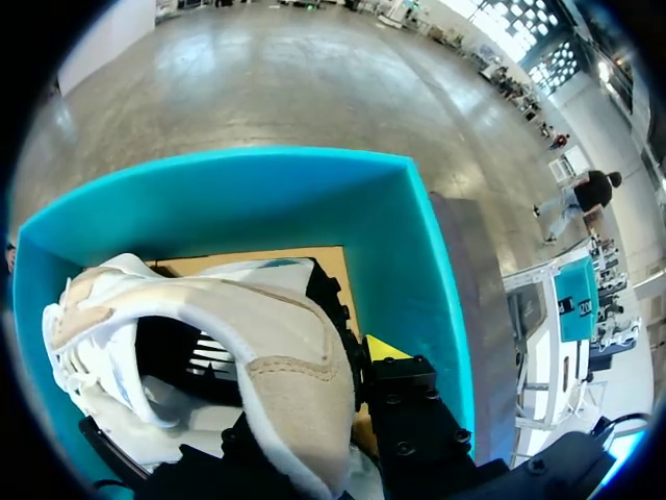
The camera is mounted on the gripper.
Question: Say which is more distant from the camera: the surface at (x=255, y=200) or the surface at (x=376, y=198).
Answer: The surface at (x=376, y=198) is further.

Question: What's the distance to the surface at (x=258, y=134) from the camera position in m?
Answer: Maybe 1.17 metres.

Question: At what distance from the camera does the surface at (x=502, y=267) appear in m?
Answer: 1.60 metres, roughly.

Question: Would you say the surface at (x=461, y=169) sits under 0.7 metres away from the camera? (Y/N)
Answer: N

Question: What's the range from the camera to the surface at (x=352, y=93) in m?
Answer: It's about 1.61 metres away.

